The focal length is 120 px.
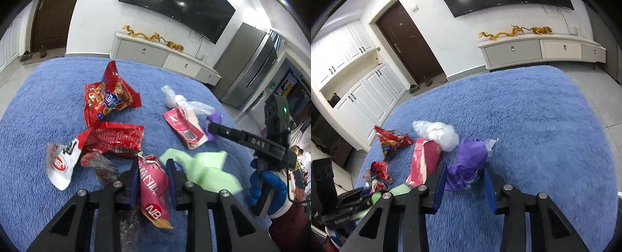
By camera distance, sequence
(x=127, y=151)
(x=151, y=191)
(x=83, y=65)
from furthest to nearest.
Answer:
(x=83, y=65)
(x=127, y=151)
(x=151, y=191)

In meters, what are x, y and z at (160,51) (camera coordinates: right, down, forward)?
(0.075, -0.914, 1.151)

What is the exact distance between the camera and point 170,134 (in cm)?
19.1

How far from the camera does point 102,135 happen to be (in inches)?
4.76

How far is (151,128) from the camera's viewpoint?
18.2 centimetres

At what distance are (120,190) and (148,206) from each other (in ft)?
0.096

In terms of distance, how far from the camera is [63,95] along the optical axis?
5.97 inches

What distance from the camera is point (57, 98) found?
14.4cm

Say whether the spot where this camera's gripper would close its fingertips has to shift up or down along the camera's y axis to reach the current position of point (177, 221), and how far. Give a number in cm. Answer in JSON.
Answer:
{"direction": "down", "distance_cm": 7.2}

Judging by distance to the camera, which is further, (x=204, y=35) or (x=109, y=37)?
(x=204, y=35)

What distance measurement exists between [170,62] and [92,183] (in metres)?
1.554

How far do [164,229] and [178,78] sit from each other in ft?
1.285

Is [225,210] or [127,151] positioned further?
[127,151]

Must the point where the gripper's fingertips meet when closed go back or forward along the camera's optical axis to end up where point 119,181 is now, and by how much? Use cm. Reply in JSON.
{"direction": "back", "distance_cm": 5.3}

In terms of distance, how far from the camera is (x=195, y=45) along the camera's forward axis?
142.5cm

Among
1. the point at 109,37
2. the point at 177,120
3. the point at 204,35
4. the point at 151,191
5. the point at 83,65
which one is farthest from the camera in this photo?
the point at 204,35

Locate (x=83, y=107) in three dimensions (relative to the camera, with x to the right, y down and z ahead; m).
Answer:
(-0.106, -0.036, 0.157)

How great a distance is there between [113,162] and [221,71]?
2.368 metres

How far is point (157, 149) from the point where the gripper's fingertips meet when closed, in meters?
0.034

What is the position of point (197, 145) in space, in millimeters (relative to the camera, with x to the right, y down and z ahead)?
(69, 23, 181)

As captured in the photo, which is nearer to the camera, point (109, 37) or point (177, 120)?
point (177, 120)

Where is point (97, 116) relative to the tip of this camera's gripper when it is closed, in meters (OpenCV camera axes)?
(-0.068, -0.052, 0.003)

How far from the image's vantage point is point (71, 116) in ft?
0.452

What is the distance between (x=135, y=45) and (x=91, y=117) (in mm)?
1237

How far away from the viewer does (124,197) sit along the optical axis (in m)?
0.067

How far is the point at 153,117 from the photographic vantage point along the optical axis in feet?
0.652

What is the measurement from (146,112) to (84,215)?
0.175 m
